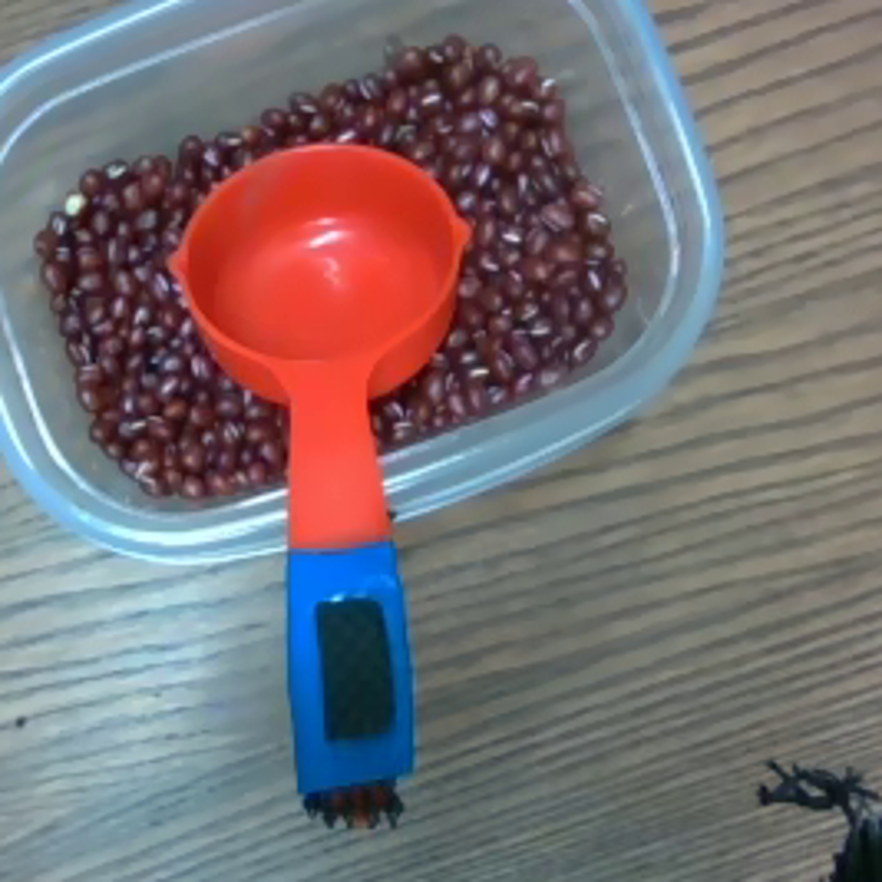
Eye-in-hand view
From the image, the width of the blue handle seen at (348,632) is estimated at 0.023 metres.
